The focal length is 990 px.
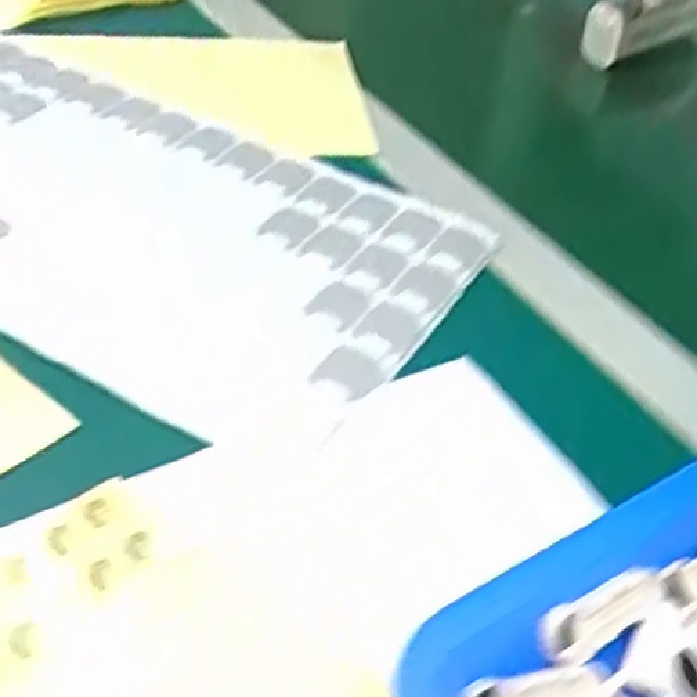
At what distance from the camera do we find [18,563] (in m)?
0.347

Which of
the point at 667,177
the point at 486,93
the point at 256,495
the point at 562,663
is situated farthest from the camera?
the point at 667,177

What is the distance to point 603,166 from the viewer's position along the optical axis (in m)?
1.157

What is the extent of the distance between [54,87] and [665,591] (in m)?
0.449

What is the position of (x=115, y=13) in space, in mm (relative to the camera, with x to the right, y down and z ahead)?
(-158, -227, 681)

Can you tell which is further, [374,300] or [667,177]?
[667,177]

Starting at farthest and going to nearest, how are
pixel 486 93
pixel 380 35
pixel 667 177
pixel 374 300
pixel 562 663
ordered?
1. pixel 667 177
2. pixel 486 93
3. pixel 380 35
4. pixel 374 300
5. pixel 562 663

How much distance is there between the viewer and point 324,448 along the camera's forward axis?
407 millimetres

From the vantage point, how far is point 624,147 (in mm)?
1144

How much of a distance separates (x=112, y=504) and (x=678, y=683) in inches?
8.30

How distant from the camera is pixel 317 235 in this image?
0.511 meters

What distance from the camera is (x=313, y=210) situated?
20.76 inches

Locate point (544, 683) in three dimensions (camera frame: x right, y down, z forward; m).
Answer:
(0.065, 0.111, 0.323)

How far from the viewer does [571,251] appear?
1237 millimetres

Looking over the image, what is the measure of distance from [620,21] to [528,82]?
40.0cm

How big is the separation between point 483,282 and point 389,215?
0.215 ft

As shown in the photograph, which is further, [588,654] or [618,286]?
[618,286]

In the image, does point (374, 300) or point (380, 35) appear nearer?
point (374, 300)

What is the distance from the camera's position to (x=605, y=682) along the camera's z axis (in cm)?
32.6

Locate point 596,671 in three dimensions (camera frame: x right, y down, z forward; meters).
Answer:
(0.083, 0.108, 0.329)

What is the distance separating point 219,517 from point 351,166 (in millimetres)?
262

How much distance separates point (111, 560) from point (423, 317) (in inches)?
7.49

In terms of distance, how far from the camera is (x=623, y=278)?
4.121 ft
